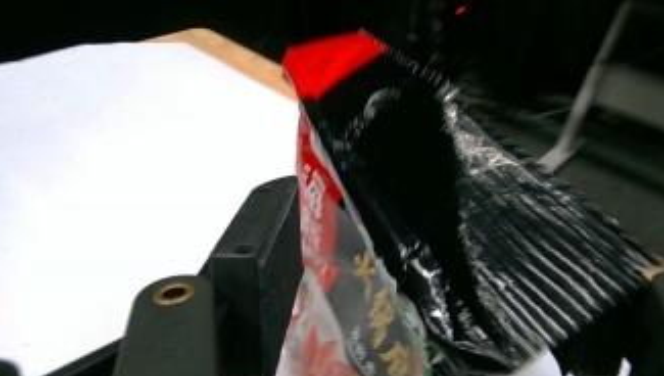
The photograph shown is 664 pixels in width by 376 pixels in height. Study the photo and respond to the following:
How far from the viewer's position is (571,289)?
0.07m

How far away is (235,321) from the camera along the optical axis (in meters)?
0.07

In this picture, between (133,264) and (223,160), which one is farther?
(223,160)

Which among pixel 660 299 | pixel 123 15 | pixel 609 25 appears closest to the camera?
pixel 660 299

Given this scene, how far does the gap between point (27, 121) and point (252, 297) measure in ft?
1.62

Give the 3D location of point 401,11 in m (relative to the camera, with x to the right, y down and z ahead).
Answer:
(0.273, -0.691, 1.701)

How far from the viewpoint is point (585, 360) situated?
71mm

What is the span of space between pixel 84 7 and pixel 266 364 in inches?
55.23

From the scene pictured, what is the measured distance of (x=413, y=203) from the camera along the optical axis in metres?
0.09

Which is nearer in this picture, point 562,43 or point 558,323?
point 558,323

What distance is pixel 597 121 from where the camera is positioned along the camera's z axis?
5.641 ft

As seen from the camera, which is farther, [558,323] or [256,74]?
[256,74]

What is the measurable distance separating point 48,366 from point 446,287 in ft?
0.93

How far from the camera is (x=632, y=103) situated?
1.37 metres

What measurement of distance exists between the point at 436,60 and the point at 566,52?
0.52 meters

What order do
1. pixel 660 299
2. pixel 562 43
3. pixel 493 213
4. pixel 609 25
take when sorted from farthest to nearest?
pixel 562 43 → pixel 609 25 → pixel 493 213 → pixel 660 299

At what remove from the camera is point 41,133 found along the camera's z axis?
44.8 cm

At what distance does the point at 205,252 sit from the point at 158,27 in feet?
4.17

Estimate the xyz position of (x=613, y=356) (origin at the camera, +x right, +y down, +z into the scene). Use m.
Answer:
(0.047, 0.028, 0.071)

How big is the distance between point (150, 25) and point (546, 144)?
1462 mm

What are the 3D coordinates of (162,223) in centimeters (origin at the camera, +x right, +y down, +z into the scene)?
(-13.5, 2.8, 36.5)

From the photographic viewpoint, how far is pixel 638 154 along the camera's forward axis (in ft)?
5.43

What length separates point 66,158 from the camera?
1.383 ft
